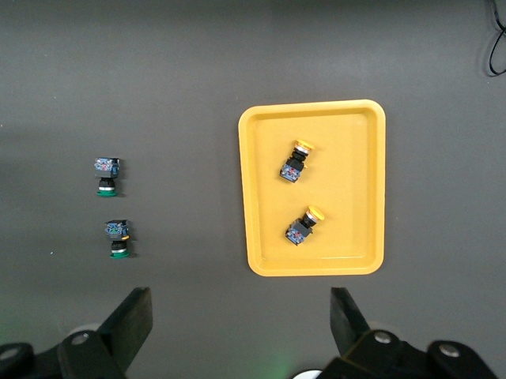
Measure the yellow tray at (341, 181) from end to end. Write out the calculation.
Actual span ≈ 32.8 cm
Edges: (311, 103), (318, 275)
Span in the image = √((318 − 311)² + (275 − 103)²) = 172 px
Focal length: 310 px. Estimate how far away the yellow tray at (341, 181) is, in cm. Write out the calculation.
Depth = focal length × actual span ÷ span in the image = 310 × 32.8 ÷ 172 = 59.1 cm
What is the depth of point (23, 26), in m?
0.595
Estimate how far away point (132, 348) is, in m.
0.130
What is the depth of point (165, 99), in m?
0.596
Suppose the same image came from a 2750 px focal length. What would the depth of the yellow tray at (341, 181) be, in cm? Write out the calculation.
Depth = focal length × actual span ÷ span in the image = 2750 × 32.8 ÷ 172 = 524.4 cm
